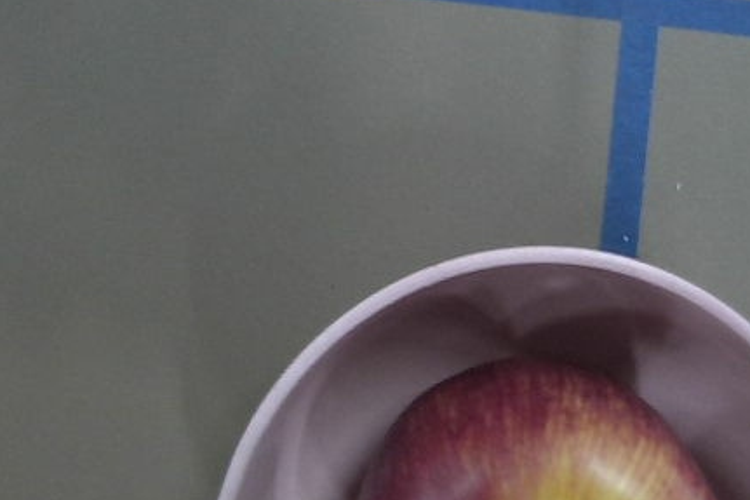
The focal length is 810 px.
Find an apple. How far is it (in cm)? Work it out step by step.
Position in the image: (524, 459)
Edge pixels: (375, 459), (693, 459)
Apparent span = 693 - 375 = 318 px
Real span ≈ 6.7 cm
Depth = focal length · real span / apparent span = 810 · 6.7 / 318 = 17.1 cm
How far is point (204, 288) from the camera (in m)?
0.201
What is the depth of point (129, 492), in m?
0.199
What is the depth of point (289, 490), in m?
0.172
